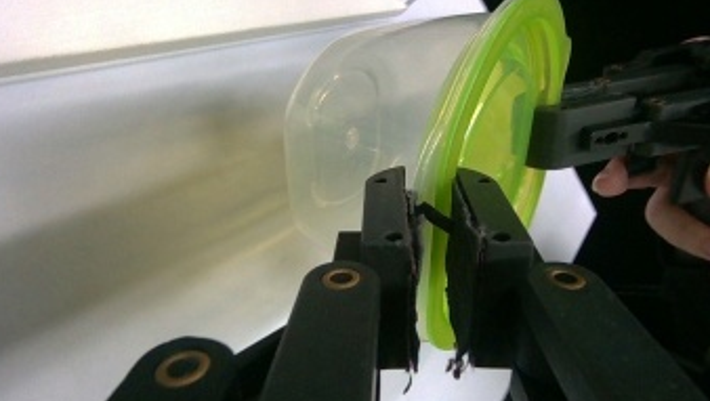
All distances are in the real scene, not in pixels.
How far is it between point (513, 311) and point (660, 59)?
0.612ft

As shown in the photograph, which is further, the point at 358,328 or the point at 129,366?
the point at 129,366

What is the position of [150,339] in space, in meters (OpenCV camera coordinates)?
(-0.072, 0.049, 0.166)

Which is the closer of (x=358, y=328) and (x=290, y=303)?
(x=358, y=328)

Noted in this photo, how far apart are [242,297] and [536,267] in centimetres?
14.5

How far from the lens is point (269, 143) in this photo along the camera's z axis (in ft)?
0.757

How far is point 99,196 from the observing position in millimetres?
171

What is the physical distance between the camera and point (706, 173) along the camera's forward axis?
0.170m

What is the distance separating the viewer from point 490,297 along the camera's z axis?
7.7 cm

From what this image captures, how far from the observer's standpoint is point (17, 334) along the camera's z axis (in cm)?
14.3

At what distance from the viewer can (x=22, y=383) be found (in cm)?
14.0

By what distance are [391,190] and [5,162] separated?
0.135 m

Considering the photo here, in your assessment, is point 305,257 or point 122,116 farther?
point 305,257

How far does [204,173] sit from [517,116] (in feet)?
0.434

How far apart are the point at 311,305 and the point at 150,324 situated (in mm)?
125

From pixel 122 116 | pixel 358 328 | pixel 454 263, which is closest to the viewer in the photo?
pixel 358 328

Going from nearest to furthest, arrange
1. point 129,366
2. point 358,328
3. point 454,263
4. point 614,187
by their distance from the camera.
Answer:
point 358,328
point 454,263
point 129,366
point 614,187

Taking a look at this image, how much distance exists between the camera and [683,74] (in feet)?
0.614

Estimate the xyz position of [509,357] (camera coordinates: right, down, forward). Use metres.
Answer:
(0.027, 0.028, 0.080)

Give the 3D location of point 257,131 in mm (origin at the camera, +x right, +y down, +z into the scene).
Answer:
(-48, -34, 228)

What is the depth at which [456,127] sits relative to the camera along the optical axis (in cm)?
10.9

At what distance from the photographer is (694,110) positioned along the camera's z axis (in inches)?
6.16

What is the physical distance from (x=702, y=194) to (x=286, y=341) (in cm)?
19.6
